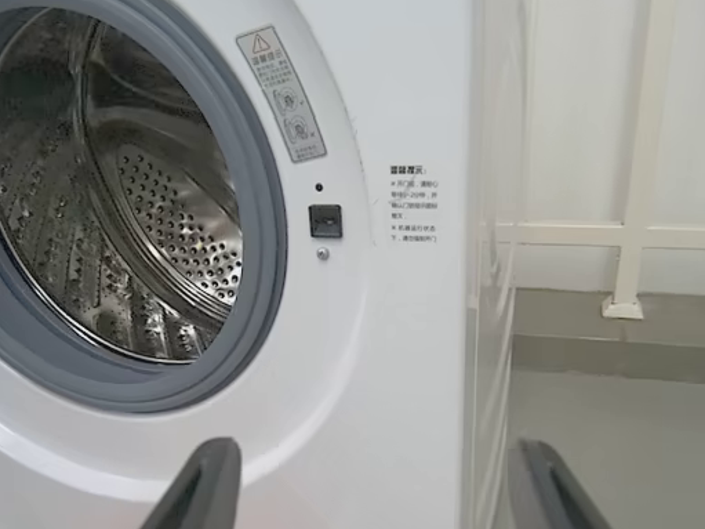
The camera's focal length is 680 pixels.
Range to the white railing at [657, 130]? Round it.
Somewhere near 47 inches.
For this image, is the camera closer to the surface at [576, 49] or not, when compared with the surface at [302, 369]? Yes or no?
no
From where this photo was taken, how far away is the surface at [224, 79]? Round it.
About 18 inches from the camera.
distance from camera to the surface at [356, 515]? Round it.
Approximately 20 inches.
